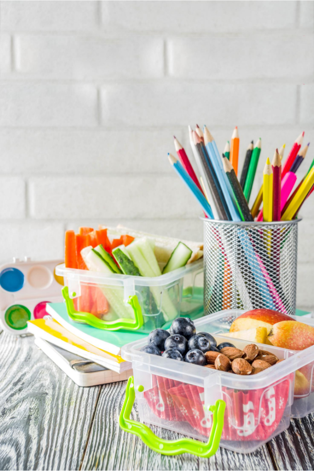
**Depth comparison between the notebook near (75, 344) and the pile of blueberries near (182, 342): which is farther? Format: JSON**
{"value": "notebook"}

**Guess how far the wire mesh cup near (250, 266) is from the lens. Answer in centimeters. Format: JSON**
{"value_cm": 66.3}

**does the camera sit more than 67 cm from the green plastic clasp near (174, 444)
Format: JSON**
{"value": false}

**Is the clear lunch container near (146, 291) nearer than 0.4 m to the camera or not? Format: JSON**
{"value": false}

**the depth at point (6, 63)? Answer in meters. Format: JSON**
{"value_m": 0.876}

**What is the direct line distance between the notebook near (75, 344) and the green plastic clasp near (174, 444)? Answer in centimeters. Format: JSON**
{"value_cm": 17.9}

